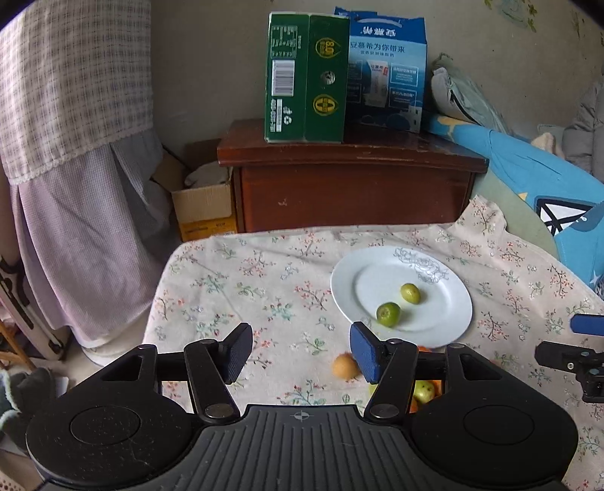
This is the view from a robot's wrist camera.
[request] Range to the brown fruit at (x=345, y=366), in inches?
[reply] Estimated at 10.3 in.
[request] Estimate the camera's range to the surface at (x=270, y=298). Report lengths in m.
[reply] About 0.369 m from the camera.
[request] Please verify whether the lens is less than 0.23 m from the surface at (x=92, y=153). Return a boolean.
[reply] False
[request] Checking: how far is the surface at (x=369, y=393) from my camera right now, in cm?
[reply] Approximately 25.5 cm.
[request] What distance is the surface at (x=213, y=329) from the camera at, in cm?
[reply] It's 31.9 cm away.
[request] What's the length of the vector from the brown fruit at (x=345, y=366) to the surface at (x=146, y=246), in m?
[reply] About 0.461 m, straight-line.
